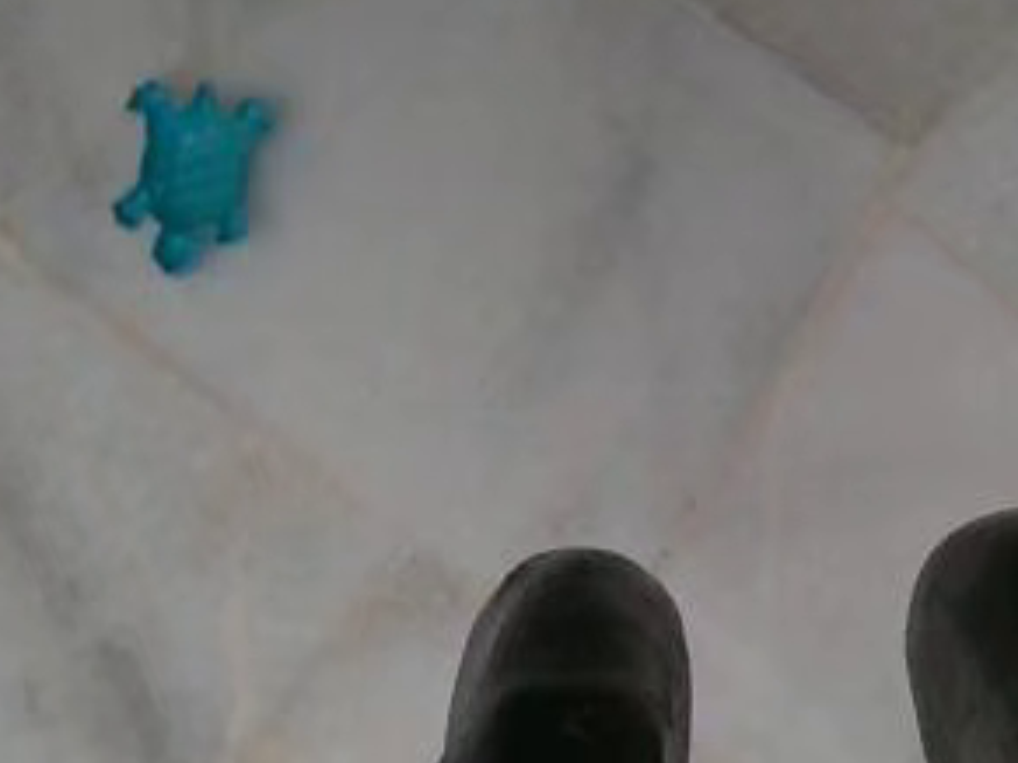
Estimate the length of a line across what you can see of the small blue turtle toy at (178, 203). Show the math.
True size ≈ 9.3 cm
Endpoints: (162, 270), (208, 86)
Size in pixels = √((208 − 162)² + (270 − 86)²) = 190 px
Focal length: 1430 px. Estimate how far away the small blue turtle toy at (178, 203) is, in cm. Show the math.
Distance = focal length × true size ÷ size in pixels = 1430 × 9.3 ÷ 190 = 70.0 cm
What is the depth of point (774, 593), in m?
0.662
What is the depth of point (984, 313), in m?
0.660
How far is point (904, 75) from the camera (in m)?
0.672
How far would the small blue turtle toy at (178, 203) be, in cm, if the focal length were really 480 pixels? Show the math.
Distance = focal length × true size ÷ size in pixels = 480 × 9.3 ÷ 190 = 23.5 cm
